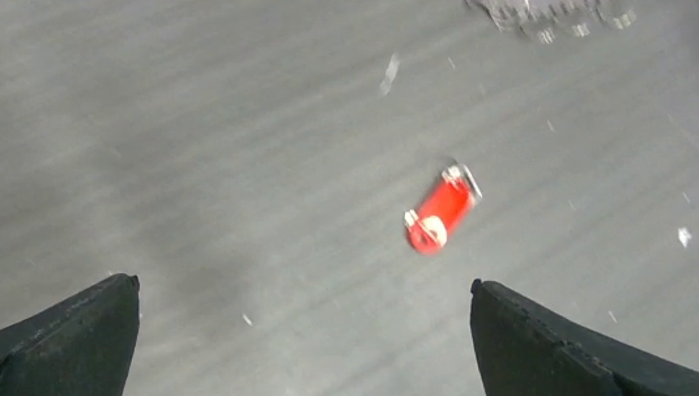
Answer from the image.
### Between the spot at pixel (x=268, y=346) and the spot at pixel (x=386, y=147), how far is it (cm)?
About 12.9 cm, straight-line.

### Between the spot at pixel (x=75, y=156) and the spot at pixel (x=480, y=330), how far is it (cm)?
About 21.3 cm, straight-line.

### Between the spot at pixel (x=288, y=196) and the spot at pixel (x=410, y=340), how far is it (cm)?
About 10.8 cm, straight-line.

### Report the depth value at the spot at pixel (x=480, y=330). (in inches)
I'd say 5.5 in.

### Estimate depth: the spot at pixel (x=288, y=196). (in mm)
The camera is 303 mm from the spot at pixel (x=288, y=196).

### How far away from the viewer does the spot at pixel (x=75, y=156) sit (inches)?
About 10.4 in from the camera.

